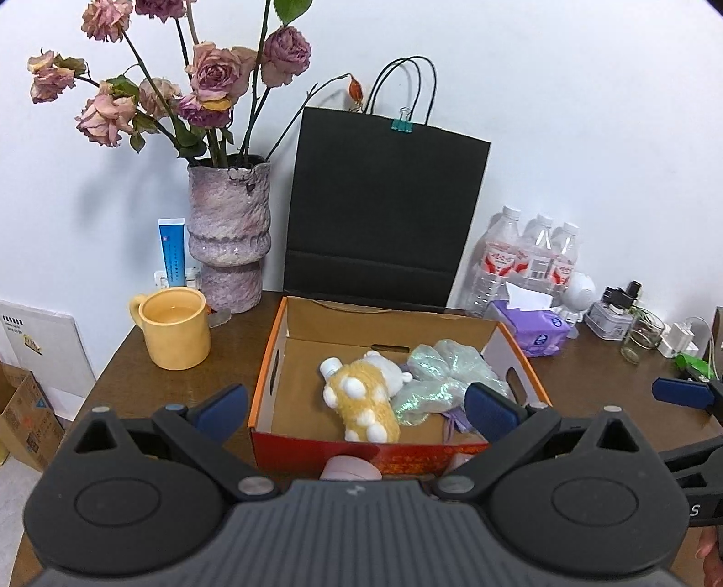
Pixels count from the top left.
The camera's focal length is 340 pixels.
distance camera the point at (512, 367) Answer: 44 cm.
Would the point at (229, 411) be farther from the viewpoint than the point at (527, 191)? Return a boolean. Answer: False
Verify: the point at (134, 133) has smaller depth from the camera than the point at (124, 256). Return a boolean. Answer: True
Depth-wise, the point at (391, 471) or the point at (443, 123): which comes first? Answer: The point at (391, 471).
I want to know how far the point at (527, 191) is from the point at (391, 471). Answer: 53 cm.
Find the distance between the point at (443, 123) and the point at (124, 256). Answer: 67 cm.
